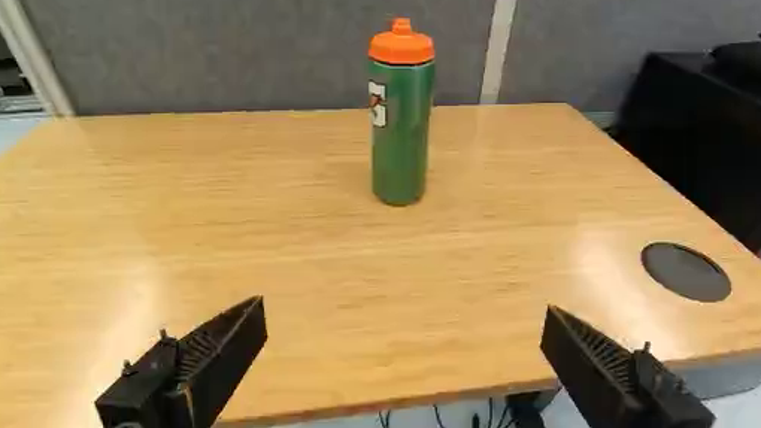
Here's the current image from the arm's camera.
The estimate for the length of the green bottle is 216 millimetres.
For the green bottle, the width is 71 millimetres.
The estimated depth of the wooden table from the camera is 413 millimetres.
